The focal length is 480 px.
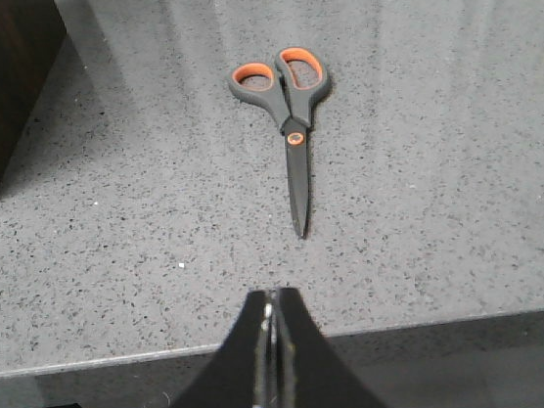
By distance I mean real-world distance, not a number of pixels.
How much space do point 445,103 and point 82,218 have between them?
262 millimetres

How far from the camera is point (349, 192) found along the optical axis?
29.6 centimetres

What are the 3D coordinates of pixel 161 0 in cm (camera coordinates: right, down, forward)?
(-12.2, -22.5, 53.0)

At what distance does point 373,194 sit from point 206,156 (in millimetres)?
120

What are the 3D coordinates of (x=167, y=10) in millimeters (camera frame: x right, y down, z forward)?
(-111, -207, 512)

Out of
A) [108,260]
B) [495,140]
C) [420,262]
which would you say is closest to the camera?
[420,262]

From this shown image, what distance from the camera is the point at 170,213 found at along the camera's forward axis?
30.2cm

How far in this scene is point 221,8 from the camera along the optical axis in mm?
499

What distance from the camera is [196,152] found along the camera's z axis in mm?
341

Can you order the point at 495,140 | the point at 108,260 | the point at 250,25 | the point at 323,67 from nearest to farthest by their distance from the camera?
the point at 108,260, the point at 495,140, the point at 323,67, the point at 250,25

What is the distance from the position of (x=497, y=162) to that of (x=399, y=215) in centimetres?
7.5

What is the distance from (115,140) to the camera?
0.362 metres

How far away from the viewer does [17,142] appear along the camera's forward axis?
369 millimetres

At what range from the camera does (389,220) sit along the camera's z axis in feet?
0.907

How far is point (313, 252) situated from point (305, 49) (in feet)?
0.670

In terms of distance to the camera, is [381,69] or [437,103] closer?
[437,103]

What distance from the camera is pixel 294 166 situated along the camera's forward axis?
1.013 feet

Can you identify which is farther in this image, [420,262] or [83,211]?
[83,211]

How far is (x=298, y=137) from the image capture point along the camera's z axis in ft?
1.064

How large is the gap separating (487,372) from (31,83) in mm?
396

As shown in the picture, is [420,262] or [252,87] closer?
[420,262]

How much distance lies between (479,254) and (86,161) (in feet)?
0.875

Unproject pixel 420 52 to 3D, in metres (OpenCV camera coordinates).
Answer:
(0.122, -0.125, 0.395)
